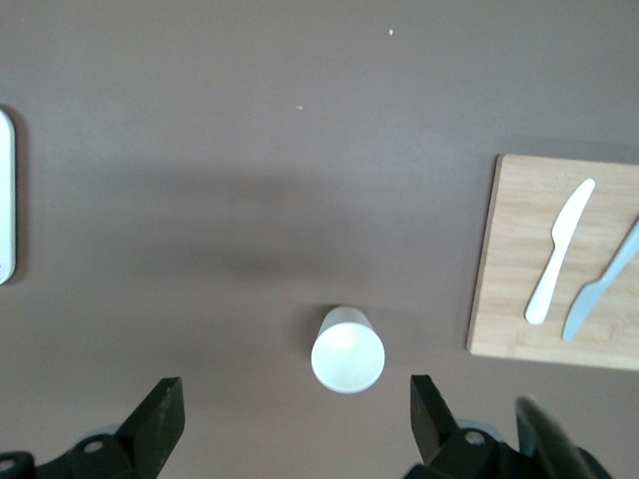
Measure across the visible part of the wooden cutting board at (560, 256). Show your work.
True size ≈ 23.8 cm
Edges: (552, 361), (569, 160)
Size in pixels = √((569 - 552)² + (361 - 160)²) = 202 px
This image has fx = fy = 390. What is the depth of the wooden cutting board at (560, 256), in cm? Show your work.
Depth = focal length · true size / size in pixels = 390 · 23.8 / 202 = 46.0 cm
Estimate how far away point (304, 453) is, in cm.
51.0
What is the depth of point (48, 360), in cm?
49.6
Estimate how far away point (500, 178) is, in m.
0.43
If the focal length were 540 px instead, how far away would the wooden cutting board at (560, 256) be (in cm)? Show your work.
Depth = focal length · true size / size in pixels = 540 · 23.8 / 202 = 63.6 cm
